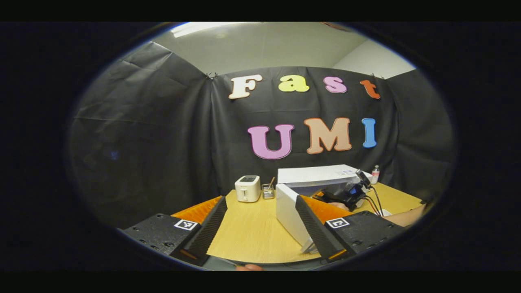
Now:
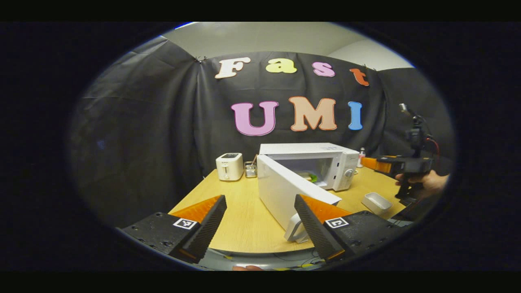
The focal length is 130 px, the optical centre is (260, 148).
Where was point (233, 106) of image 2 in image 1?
[249, 130]
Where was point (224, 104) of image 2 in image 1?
[240, 127]
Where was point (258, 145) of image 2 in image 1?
[276, 169]
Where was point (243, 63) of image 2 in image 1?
[255, 82]
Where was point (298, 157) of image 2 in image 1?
[315, 184]
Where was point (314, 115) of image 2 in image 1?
[329, 136]
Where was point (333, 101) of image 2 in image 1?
[347, 120]
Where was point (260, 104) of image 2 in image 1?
[276, 127]
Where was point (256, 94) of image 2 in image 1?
[271, 117]
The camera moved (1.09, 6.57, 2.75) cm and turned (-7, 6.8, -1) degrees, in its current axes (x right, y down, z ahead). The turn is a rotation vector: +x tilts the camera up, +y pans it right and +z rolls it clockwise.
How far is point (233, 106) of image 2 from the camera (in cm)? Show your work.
Same point in image 1: (249, 130)
Lens distortion: too large to triangulate
Depth by eye ≈ 84.3 cm
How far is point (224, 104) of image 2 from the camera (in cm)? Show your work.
Same point in image 1: (240, 127)
Lens distortion: too large to triangulate
Depth by eye ≈ 84.7 cm
